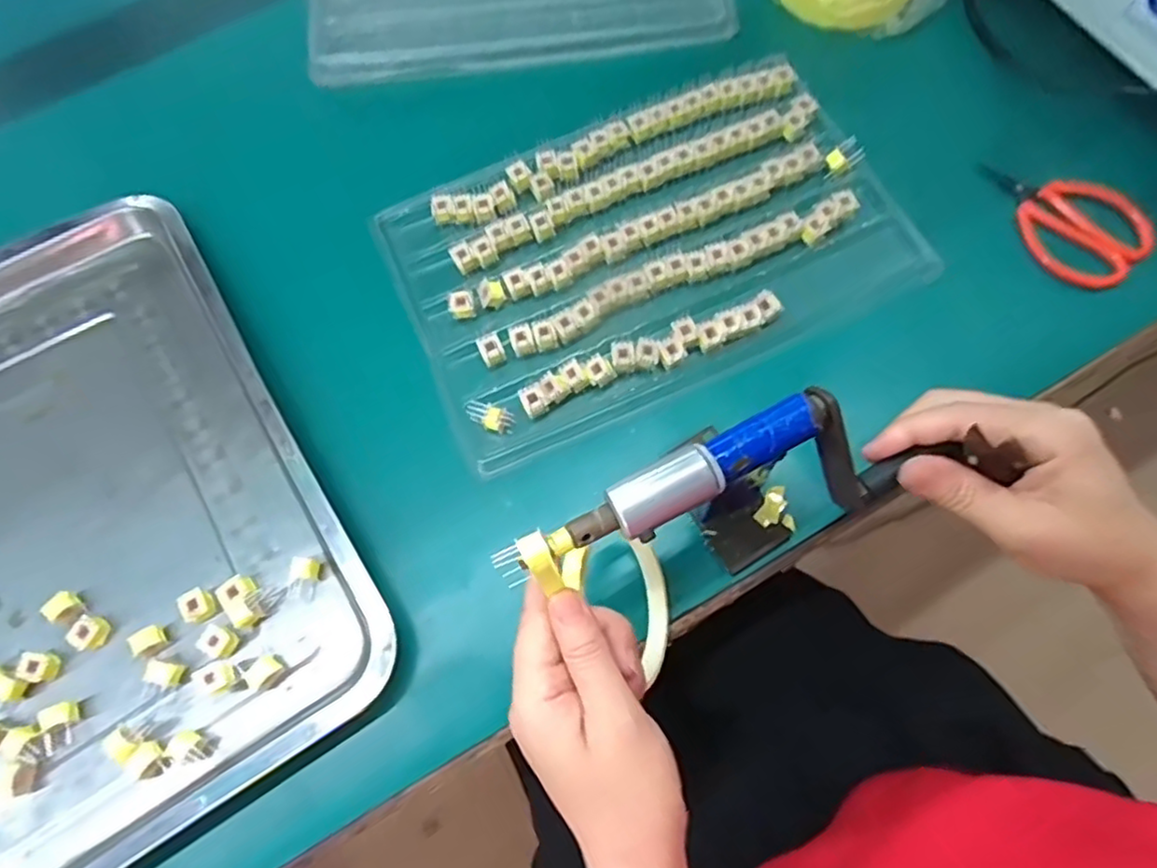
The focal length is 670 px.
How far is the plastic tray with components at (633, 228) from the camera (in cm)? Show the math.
Edges: (429, 364), (876, 174)
True size ≈ 32.4 cm
Size in the image = √((876 - 429)² + (364 - 174)²) = 486 px
Depth = focal length · true size / size in the image = 670 · 32.4 / 486 = 44.7 cm
